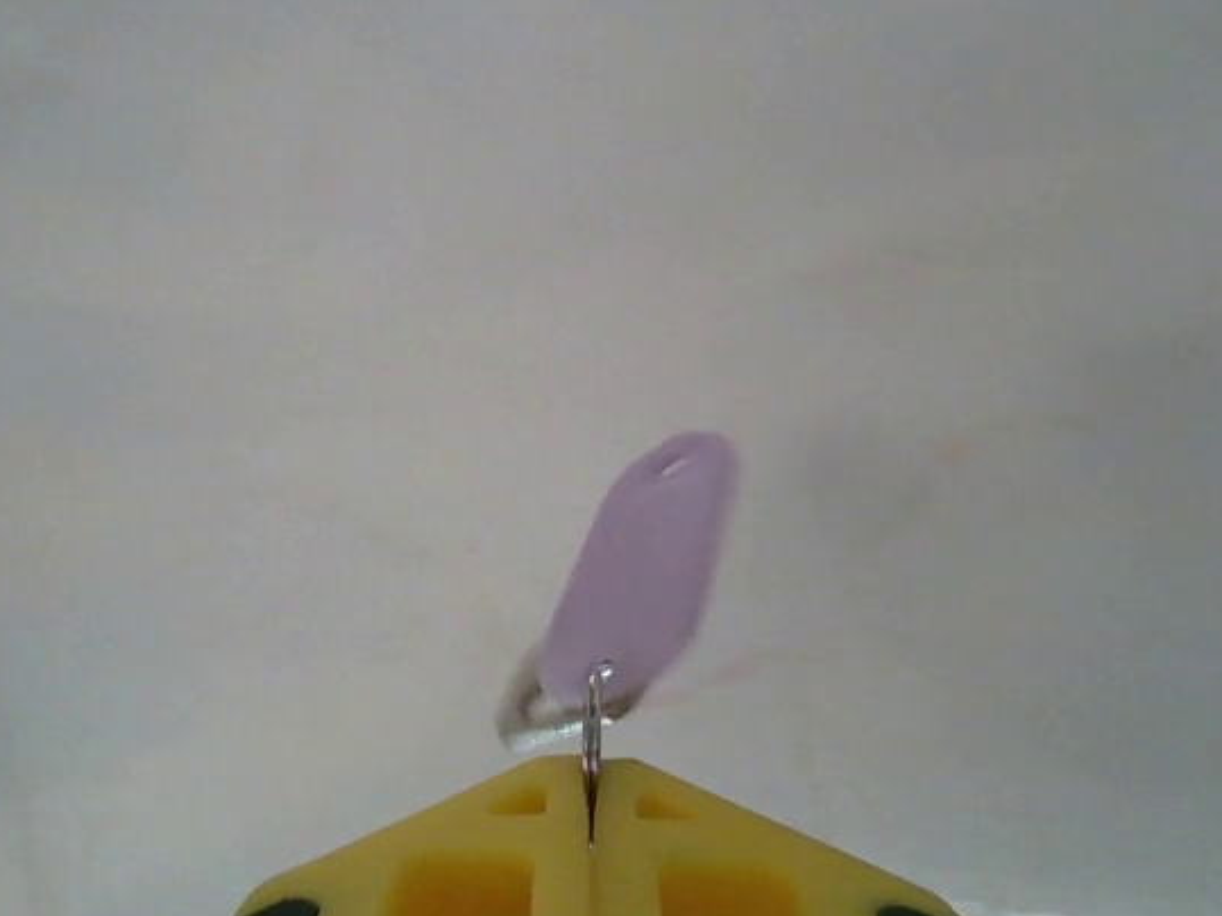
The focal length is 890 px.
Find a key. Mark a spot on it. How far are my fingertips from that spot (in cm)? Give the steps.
Where the fingertips would meet: at (597, 803), depth ≈ 9.4 cm
Key: at (640, 549), depth ≈ 18.3 cm
Ahead = object depth - fingertip depth = 18.3 - 9.4 = 8.9 cm
Right of the fingertips ≈ 1.0 cm
Down from the fingertips ≈ -2.0 cm
Total distance = sqrt(ahead^2 + right^2 + down^2) = sqrt(8.9^2 + 1.0^2 + (-2.0)^2) = 9.2 cm
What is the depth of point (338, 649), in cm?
23.3
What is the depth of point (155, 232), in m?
0.259
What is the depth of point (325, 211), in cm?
22.4
